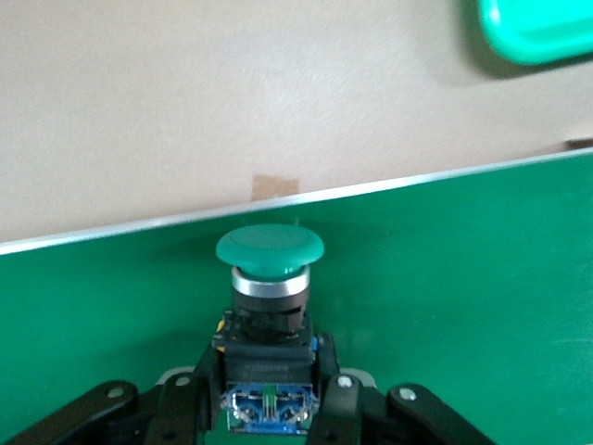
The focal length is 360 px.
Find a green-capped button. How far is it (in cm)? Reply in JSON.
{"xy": [269, 252], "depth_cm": 12.6}
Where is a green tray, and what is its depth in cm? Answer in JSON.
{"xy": [530, 31], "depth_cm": 20.8}
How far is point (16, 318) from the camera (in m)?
0.157
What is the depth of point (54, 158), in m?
0.216
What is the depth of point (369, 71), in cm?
21.4
